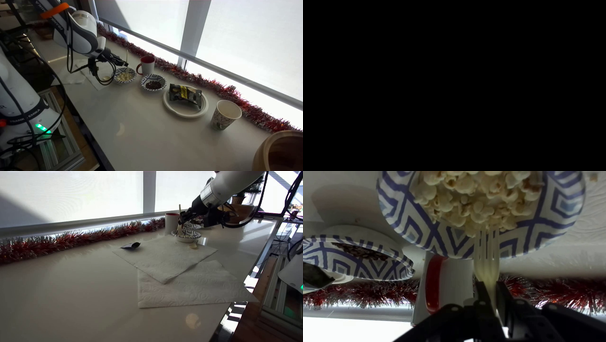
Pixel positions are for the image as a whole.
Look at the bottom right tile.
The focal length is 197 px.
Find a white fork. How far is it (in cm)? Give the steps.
Pixel: (487, 268)
Edges: (473, 273), (499, 273)
Apparent span = 499 − 473 = 26 px
Real span ≈ 2.2 cm
Depth = focal length × real span / apparent span = 197 × 2.2 / 26 = 16.7 cm
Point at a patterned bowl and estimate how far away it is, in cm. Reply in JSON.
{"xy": [441, 235], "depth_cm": 20.6}
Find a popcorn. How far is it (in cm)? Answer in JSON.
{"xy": [468, 200], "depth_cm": 17.1}
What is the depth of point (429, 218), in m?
0.192
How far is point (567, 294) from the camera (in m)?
0.365
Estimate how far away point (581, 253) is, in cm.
27.1
